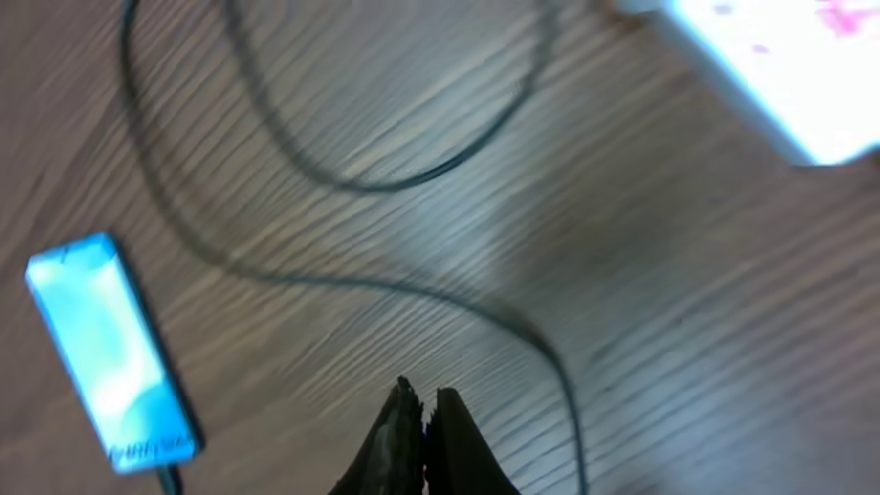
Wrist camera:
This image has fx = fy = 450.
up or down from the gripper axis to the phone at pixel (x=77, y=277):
down
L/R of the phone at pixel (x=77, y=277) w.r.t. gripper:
left
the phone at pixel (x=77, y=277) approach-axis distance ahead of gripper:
17.5 cm
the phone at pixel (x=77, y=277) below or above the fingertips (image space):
above
